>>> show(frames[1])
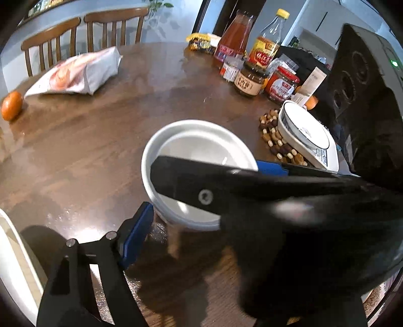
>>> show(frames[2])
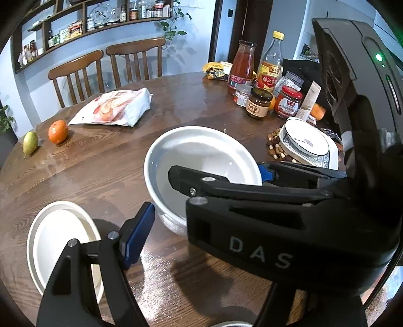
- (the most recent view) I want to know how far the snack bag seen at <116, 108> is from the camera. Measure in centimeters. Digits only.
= 26.2
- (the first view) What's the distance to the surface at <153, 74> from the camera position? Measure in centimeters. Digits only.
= 25.9
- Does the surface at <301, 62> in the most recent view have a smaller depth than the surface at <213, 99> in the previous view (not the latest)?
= no
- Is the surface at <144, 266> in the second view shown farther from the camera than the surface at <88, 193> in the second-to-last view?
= yes
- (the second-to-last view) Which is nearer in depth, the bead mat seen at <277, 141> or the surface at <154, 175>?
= surface at <154, 175>
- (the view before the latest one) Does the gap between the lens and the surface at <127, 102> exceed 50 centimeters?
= no
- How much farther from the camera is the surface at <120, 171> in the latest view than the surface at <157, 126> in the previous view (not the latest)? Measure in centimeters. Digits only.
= 4.5
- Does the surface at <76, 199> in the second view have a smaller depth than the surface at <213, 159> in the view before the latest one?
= no
